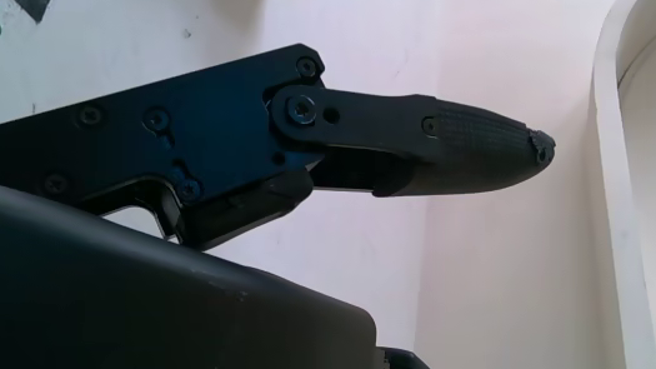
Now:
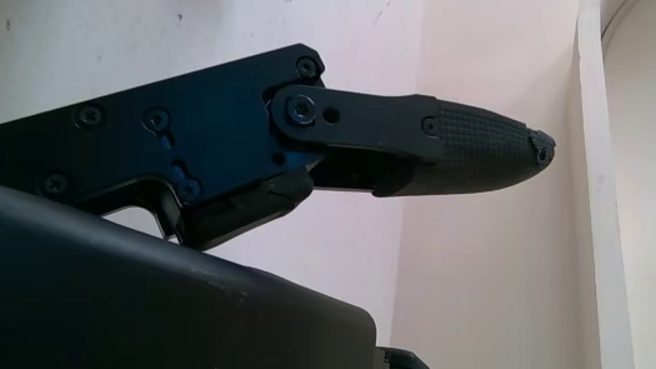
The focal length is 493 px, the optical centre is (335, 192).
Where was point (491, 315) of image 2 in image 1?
out of view
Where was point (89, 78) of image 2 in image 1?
hidden
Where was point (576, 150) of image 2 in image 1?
[598, 203]
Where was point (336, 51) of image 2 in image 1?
hidden
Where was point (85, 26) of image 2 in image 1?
hidden
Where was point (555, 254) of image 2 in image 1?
[580, 311]
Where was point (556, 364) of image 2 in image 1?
out of view
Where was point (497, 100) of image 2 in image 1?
hidden
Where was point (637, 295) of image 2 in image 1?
out of view
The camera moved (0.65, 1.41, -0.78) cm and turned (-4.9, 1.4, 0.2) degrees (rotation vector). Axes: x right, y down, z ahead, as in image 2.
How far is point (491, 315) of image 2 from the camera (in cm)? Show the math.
Same point in image 1: out of view, so can't triangulate
Estimated depth ≈ 62.1 cm
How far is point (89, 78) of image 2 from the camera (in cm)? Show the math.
Same point in image 1: hidden, so can't triangulate
Estimated depth ≈ 19.1 cm
